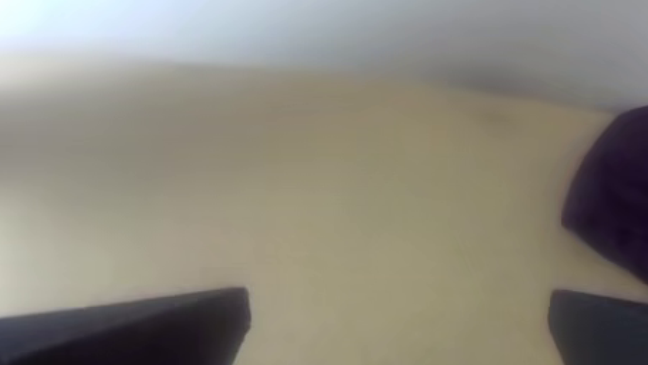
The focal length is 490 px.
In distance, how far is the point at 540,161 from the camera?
0.35 meters

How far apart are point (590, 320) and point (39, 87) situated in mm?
591

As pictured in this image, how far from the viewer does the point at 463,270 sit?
0.28 metres

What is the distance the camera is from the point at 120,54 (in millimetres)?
675

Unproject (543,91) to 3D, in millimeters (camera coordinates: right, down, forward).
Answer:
(255, -108, 525)

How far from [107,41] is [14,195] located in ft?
1.24

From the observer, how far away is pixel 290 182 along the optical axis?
0.35 meters

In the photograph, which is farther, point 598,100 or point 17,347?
point 598,100

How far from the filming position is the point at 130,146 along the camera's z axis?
1.307 feet

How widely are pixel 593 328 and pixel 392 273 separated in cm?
20.9

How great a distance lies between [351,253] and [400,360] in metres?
0.08

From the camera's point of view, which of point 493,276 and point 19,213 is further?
point 19,213

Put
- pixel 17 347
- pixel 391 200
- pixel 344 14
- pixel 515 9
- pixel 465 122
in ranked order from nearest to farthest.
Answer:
pixel 17 347 → pixel 391 200 → pixel 465 122 → pixel 515 9 → pixel 344 14

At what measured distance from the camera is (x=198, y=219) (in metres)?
0.33

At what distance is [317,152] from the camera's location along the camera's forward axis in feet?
1.24

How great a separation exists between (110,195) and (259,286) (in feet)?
0.51

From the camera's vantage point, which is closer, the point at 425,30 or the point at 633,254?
the point at 633,254

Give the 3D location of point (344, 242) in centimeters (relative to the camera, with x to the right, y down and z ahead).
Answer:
(1.3, 3.8, 30.9)

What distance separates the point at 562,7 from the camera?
0.45 metres

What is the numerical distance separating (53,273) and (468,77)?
0.47 metres

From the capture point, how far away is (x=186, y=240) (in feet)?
1.04

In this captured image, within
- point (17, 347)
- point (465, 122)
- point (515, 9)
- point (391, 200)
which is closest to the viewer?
point (17, 347)

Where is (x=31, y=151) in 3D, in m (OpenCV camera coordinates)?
(-0.283, -0.028, 0.408)
